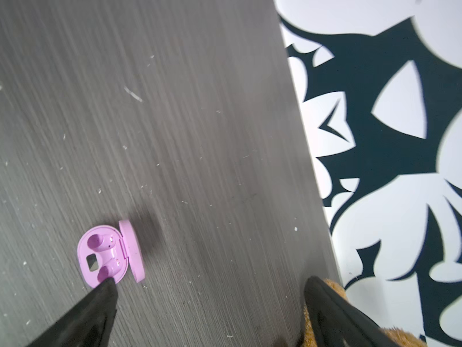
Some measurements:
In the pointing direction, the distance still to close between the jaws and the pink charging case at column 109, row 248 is 3 inches.
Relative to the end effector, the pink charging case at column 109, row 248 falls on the left.
